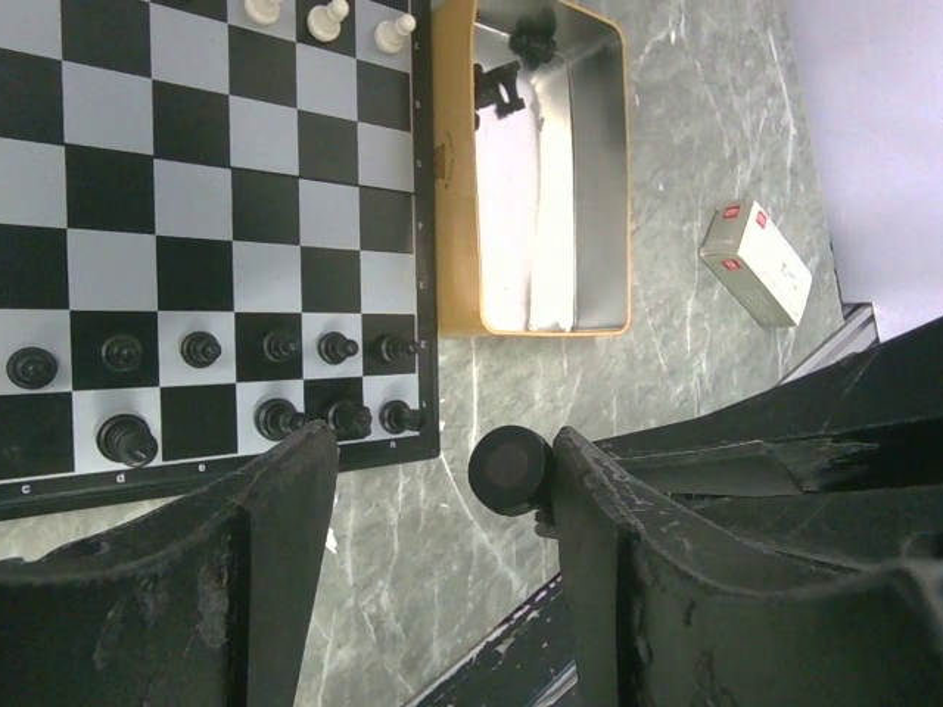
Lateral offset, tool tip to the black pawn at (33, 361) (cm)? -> Estimate: 16 centimeters left.
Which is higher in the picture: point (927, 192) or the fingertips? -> In the picture, point (927, 192) appears higher than the fingertips.
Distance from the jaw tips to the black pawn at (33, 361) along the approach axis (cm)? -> That'd be 6 centimeters.
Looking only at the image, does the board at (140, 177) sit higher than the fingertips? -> Yes.
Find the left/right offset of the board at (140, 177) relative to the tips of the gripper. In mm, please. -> 129 millimeters left.
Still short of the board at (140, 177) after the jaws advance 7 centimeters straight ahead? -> yes
